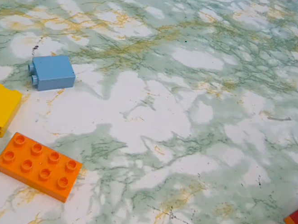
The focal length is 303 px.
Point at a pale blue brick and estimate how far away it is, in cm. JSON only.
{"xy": [53, 73], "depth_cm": 31.9}
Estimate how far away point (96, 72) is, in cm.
36.4
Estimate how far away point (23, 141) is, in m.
0.261
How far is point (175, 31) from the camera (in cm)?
48.1
